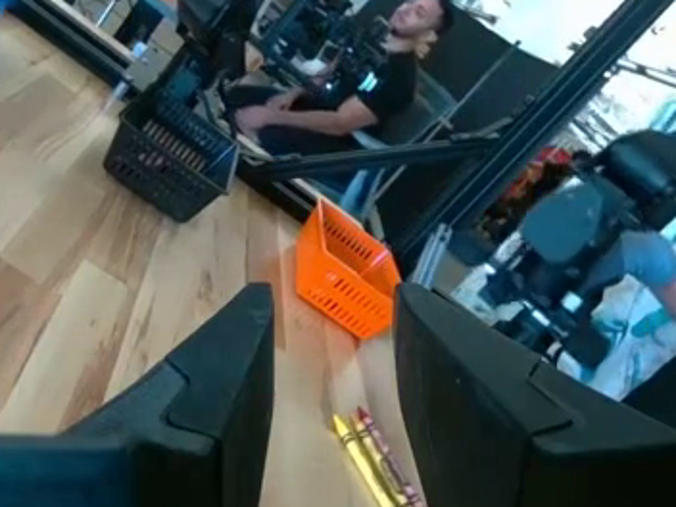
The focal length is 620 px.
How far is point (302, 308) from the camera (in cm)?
59.6
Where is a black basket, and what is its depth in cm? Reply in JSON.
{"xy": [171, 160], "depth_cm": 52.8}
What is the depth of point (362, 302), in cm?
60.9
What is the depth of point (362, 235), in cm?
72.9
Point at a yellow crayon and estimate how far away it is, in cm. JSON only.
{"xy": [346, 434], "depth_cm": 46.9}
